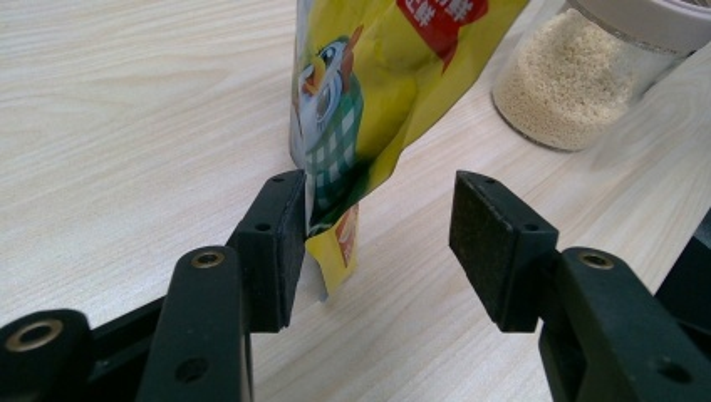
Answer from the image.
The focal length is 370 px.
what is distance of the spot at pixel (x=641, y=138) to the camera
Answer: approximately 26.7 centimetres
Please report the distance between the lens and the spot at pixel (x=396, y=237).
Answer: approximately 17.5 centimetres
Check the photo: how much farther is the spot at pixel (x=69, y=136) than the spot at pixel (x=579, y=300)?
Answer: approximately 10.5 centimetres
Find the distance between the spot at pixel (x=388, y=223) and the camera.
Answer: approximately 17.8 centimetres
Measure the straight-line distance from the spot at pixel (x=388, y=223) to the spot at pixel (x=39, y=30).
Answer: approximately 21.9 centimetres
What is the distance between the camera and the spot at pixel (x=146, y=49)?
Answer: approximately 21.0 centimetres
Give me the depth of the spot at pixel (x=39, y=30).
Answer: approximately 20.0 centimetres
